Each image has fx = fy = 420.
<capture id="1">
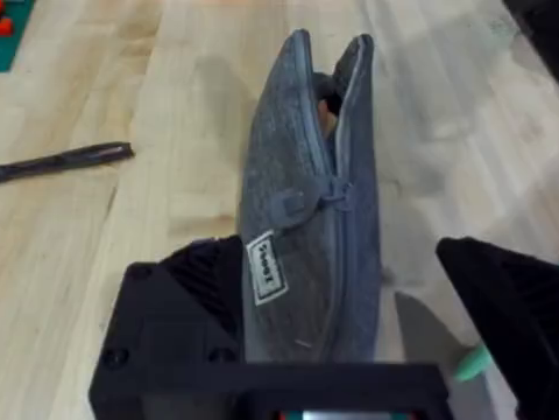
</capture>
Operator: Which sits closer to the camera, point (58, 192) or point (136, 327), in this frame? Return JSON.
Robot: {"answer": "point (136, 327)"}
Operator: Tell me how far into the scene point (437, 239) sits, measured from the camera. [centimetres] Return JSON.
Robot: {"answer_cm": 29.7}
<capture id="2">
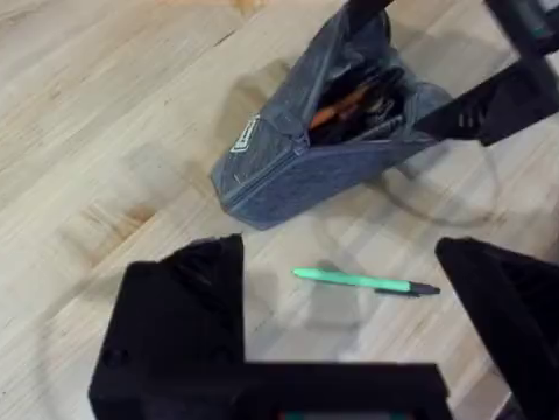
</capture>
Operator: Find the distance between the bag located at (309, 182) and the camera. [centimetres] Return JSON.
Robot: {"answer_cm": 35.5}
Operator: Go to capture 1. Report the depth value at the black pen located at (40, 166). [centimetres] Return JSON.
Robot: {"answer_cm": 30.5}
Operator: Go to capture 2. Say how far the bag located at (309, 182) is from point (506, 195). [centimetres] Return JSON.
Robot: {"answer_cm": 24.9}
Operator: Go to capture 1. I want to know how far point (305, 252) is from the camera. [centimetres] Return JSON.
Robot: {"answer_cm": 19.2}
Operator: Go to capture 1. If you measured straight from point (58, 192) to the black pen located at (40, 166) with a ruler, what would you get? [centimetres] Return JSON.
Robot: {"answer_cm": 2.7}
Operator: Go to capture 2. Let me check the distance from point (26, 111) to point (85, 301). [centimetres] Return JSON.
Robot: {"answer_cm": 18.2}
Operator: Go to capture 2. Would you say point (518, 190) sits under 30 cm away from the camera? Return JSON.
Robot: {"answer": false}
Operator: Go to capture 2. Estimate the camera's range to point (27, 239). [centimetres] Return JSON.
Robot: {"answer_cm": 34.9}
